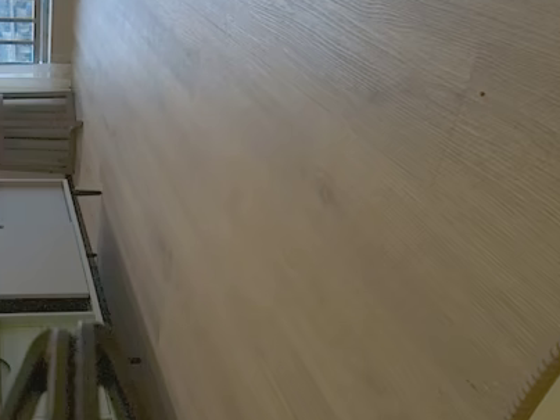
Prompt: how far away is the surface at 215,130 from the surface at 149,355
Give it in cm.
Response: Approx. 94.5 cm.

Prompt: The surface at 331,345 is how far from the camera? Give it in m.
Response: Approx. 1.091 m.

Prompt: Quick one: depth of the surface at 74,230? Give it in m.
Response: Approx. 2.495 m.

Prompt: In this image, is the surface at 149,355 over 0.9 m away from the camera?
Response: Yes.

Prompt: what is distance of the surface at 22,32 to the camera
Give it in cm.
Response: Approx. 407.2 cm.

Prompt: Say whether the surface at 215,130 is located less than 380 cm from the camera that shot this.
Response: Yes.

